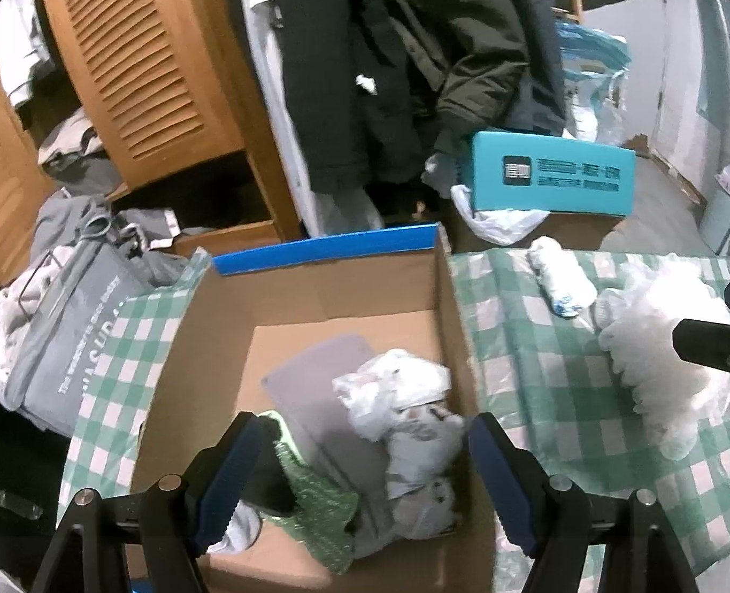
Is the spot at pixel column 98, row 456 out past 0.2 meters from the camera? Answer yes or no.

Yes

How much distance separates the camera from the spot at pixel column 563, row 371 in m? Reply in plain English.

Around 0.262 meters.

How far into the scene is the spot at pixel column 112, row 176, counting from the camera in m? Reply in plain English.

About 0.716 meters from the camera.

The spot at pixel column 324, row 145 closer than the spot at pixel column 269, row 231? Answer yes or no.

Yes

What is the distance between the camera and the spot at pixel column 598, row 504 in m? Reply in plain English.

Approximately 0.056 meters.

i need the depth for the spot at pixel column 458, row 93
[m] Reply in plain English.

0.440 meters from the camera.

